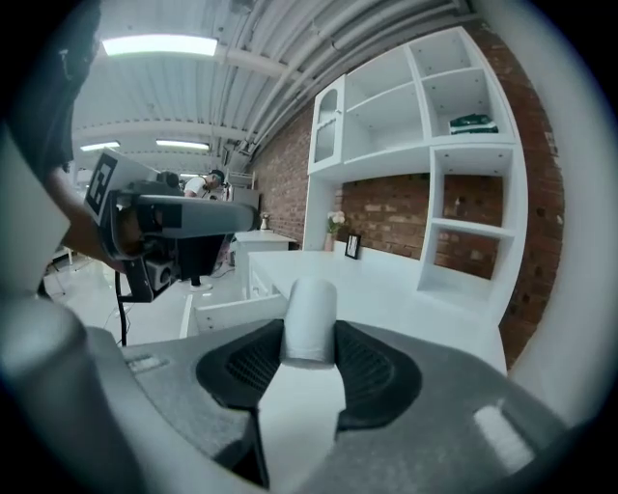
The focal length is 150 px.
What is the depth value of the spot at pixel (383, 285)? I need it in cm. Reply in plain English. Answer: The spot at pixel (383, 285) sits 54.2 cm from the camera.
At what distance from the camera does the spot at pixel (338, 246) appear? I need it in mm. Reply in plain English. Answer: The camera is separated from the spot at pixel (338, 246) by 1052 mm.
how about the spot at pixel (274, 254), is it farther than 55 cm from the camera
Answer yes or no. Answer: Yes
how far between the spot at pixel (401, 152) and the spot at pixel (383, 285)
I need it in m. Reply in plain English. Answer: The spot at pixel (401, 152) and the spot at pixel (383, 285) are 0.530 m apart.
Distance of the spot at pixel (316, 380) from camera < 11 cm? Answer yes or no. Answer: No
